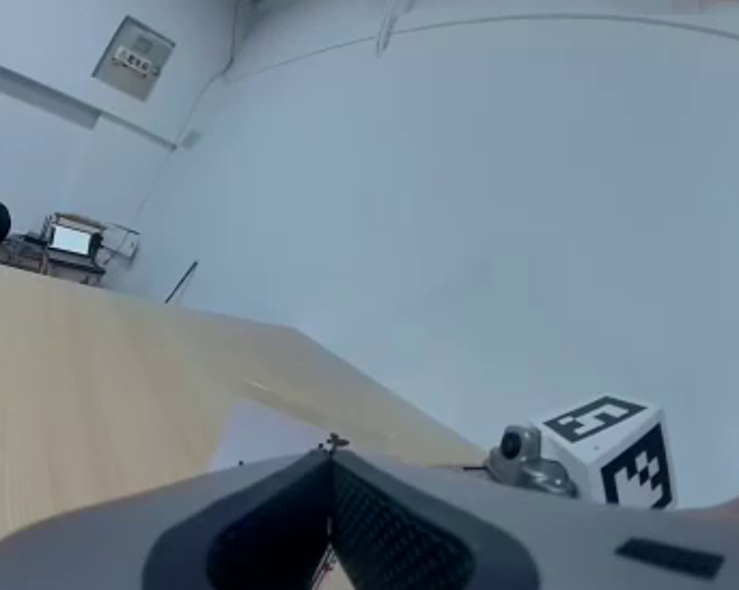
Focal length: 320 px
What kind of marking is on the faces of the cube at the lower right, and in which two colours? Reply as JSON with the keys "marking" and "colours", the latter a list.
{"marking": "square fiducial-style marker pattern", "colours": ["black", "white"]}
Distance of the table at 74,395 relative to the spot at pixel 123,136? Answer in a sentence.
The spot at pixel 123,136 and the table at 74,395 are 2.60 m apart.
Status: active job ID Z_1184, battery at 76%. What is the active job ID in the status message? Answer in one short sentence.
The active job ID is Z_1184.
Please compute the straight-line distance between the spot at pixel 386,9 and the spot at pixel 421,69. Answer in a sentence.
The spot at pixel 386,9 and the spot at pixel 421,69 are 0.49 m apart.
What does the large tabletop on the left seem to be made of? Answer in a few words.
Light-coloured wood or wood laminate
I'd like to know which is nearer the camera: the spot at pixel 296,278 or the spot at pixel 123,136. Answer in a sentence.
Out of the spot at pixel 296,278 and the spot at pixel 123,136, closest to the camera is the spot at pixel 296,278.
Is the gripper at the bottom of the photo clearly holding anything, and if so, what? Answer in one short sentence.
No, the gripper isn't clearly holding anything.
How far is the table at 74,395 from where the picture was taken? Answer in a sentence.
The table at 74,395 appears at a camera distance of 0.31 m.
